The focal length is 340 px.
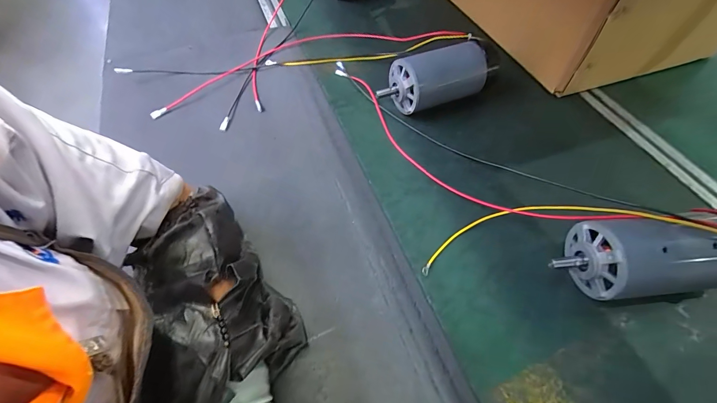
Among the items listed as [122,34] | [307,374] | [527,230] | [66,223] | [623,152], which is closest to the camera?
[66,223]

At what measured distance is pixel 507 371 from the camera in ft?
1.060

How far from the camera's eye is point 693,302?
1.233ft

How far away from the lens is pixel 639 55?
56.4 cm

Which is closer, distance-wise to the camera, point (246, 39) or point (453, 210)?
point (453, 210)

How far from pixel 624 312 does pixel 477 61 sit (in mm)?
381

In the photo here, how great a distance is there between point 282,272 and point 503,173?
0.315 metres

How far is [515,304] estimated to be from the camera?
0.366 m

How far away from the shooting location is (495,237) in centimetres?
41.4

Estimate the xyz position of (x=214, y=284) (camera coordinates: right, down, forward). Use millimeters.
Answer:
(-131, 76, 310)

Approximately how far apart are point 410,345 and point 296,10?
0.827 metres

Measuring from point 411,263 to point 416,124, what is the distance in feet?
0.778

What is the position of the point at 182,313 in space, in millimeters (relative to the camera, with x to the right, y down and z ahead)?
(-149, 95, 286)

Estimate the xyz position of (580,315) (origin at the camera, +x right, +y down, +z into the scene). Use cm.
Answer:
(23.6, 12.2, 36.1)

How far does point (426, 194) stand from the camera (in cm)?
44.1

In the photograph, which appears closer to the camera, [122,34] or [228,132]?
[228,132]

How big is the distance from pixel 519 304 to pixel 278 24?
0.665m

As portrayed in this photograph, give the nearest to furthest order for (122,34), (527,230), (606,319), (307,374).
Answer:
1. (307,374)
2. (606,319)
3. (527,230)
4. (122,34)

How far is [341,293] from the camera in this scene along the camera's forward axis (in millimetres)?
366

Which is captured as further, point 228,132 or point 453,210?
point 228,132

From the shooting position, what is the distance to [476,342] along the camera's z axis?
0.337 metres

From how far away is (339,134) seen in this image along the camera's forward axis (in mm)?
506

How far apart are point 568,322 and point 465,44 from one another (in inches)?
16.21
